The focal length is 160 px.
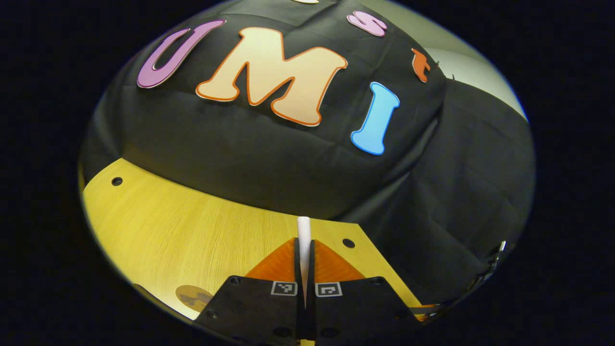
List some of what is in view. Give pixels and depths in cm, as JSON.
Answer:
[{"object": "toothbrush handle", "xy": [304, 250], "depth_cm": 12.1}]

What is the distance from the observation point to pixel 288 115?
1.365ft

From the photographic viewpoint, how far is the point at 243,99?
1.166 feet

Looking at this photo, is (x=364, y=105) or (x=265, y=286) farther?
(x=364, y=105)

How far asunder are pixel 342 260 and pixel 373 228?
0.819 m

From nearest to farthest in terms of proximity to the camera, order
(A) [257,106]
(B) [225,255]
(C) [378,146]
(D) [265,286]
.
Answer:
(D) [265,286], (B) [225,255], (A) [257,106], (C) [378,146]

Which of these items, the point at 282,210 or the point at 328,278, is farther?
the point at 282,210

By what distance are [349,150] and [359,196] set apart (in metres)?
0.280

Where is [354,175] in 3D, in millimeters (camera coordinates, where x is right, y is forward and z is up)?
(193, 603, -1)

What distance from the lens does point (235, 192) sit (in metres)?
0.509

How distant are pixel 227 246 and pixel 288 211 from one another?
325 millimetres

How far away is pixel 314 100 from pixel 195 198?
0.531 meters

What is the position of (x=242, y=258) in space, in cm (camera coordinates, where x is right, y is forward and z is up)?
(-16.0, 30.6, -23.6)

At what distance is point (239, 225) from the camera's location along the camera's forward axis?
0.413m

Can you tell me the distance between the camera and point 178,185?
422mm

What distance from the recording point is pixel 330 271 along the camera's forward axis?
0.082 m

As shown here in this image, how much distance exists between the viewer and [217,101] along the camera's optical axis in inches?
13.15

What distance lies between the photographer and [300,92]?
38.5 centimetres
